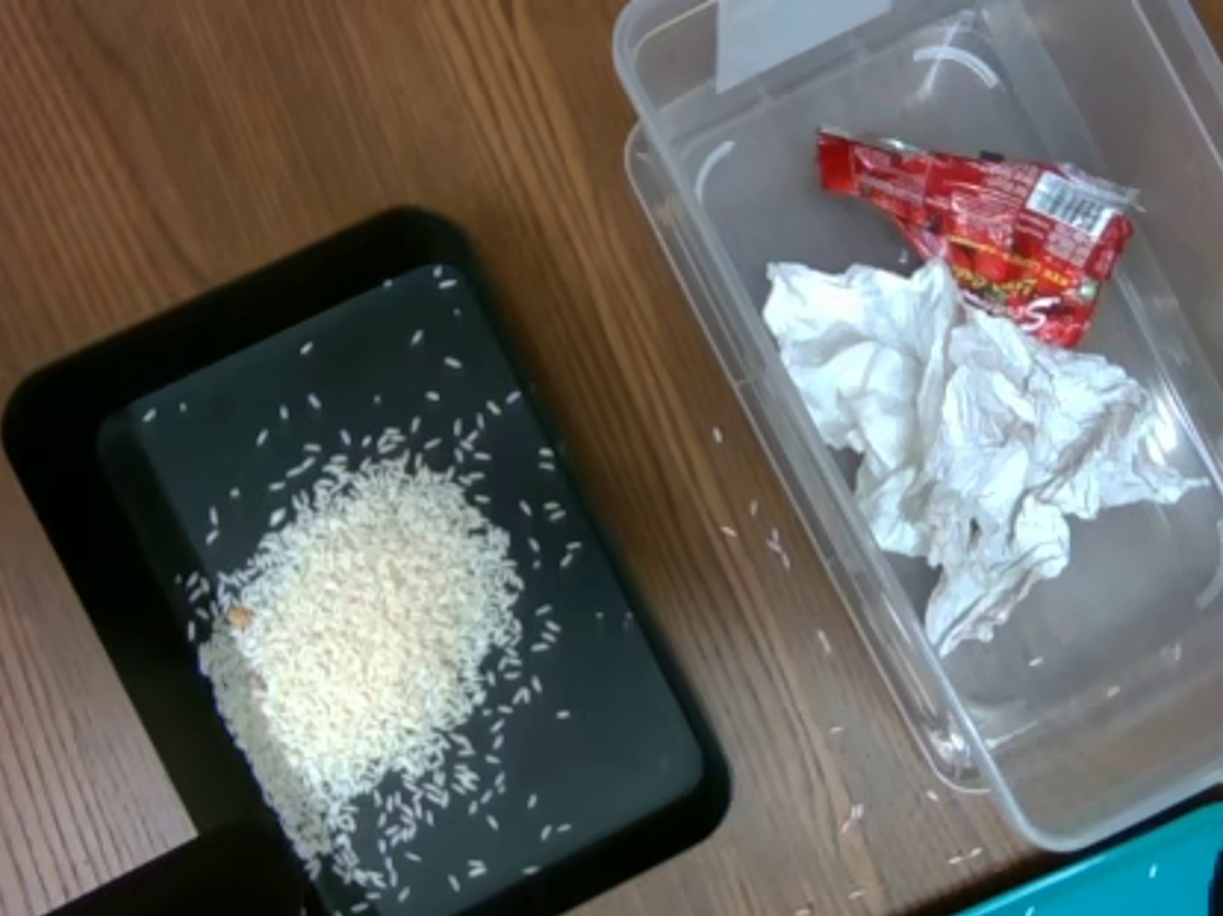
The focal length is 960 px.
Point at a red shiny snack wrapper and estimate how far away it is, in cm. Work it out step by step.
Position in the image: (1027, 225)
Edges: (820, 158), (1110, 274)
Apparent size = √((1110 − 820)² + (274 − 158)²) = 312 px
Physical size ≈ 12.8 cm
Depth = focal length × physical size / apparent size = 960 × 12.8 / 312 = 39.4 cm
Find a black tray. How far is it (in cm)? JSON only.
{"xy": [137, 422], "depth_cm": 38.9}
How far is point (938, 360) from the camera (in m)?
0.378
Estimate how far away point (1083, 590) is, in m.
0.422
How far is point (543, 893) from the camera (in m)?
0.396
